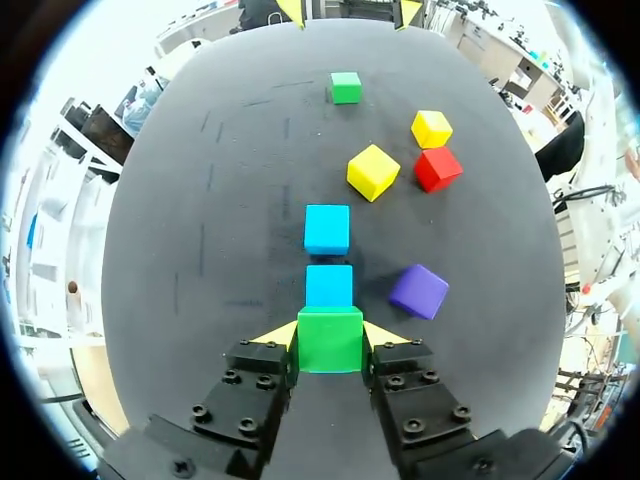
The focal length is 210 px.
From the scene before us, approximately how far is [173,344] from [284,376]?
0.561 ft

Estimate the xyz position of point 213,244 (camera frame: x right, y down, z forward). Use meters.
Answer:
(-0.107, 0.000, 0.173)

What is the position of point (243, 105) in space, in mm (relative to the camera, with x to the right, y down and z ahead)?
(-112, -181, 215)

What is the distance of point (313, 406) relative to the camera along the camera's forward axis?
0.461 feet

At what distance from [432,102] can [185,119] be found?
35.4cm

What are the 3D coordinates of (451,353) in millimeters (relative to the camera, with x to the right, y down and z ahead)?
(110, 98, 148)

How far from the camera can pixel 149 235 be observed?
0.177 m

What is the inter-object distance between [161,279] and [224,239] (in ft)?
0.297

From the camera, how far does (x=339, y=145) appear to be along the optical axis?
0.637 ft

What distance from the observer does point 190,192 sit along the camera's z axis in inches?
7.35

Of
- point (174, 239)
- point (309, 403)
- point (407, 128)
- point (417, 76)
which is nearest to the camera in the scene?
point (309, 403)

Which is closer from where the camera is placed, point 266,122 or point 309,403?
point 309,403

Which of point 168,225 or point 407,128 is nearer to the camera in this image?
point 168,225

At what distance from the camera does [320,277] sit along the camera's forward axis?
0.137 m

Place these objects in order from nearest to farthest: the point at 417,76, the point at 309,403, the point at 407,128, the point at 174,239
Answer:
the point at 309,403 → the point at 174,239 → the point at 407,128 → the point at 417,76

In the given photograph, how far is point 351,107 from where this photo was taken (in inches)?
8.17

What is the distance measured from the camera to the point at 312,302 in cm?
13.3

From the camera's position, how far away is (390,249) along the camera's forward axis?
17.0 cm

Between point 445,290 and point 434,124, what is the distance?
0.156m

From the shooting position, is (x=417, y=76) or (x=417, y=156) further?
(x=417, y=76)

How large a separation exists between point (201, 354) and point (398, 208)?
22.7 centimetres

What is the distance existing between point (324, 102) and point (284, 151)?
0.286ft

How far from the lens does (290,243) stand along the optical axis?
0.173 m
